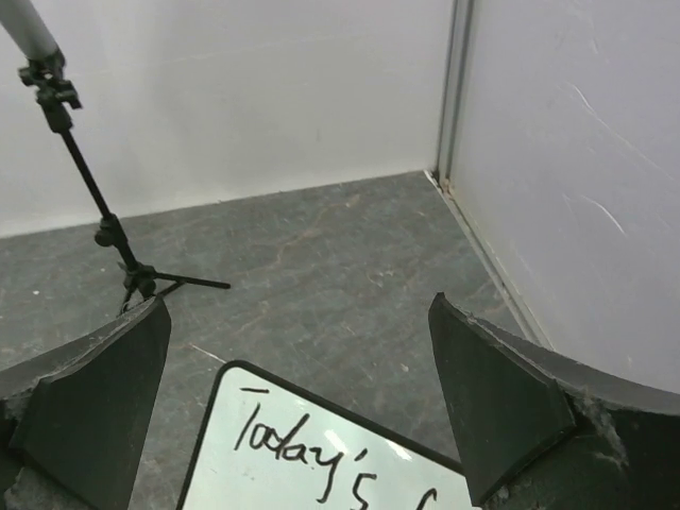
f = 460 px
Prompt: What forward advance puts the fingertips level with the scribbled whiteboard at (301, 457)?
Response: around 13 mm

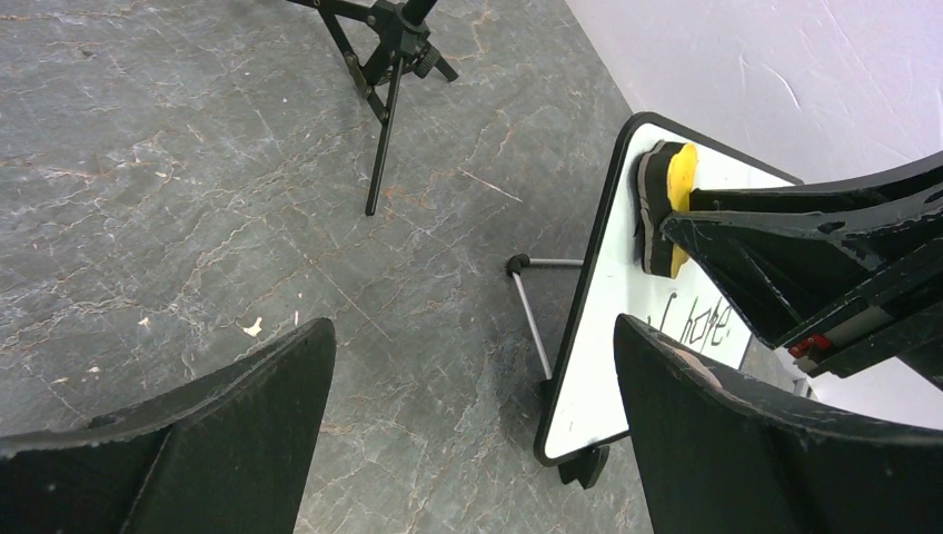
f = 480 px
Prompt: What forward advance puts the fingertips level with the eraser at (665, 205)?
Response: around 100 mm

